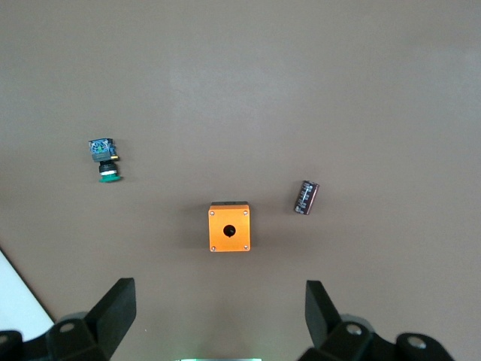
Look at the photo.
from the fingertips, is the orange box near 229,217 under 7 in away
No
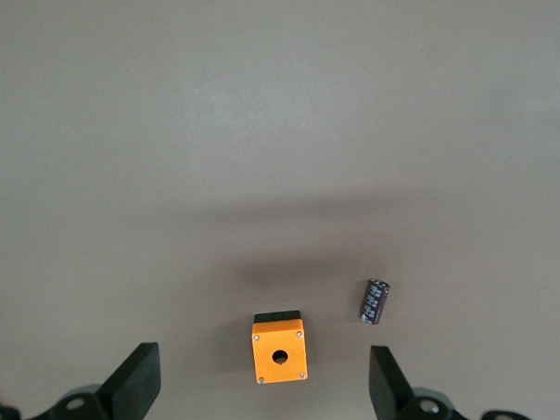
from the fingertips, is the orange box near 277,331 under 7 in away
No
